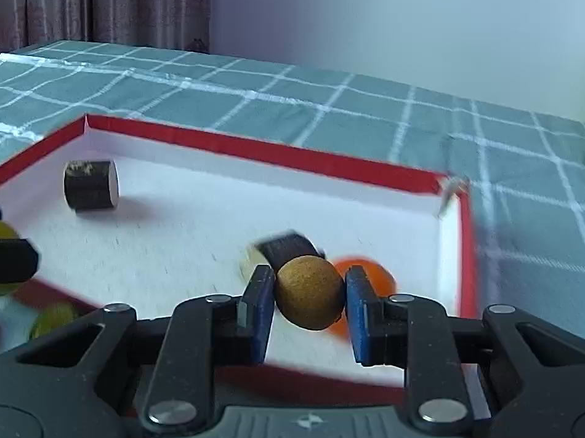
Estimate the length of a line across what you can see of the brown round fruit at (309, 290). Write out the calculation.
Real span ≈ 2.2 cm
Edges: (309, 256), (309, 329)
Apparent span = 329 − 256 = 73 px
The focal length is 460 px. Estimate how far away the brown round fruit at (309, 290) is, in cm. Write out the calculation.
Distance from the camera = focal length × real span / apparent span = 460 × 2.2 / 73 = 13.9 cm
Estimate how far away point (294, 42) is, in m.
1.293
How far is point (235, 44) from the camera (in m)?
1.403
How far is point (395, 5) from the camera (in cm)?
110.6
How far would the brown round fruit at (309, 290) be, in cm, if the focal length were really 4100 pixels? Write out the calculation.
Distance from the camera = focal length × real span / apparent span = 4100 × 2.2 / 73 = 123.6 cm
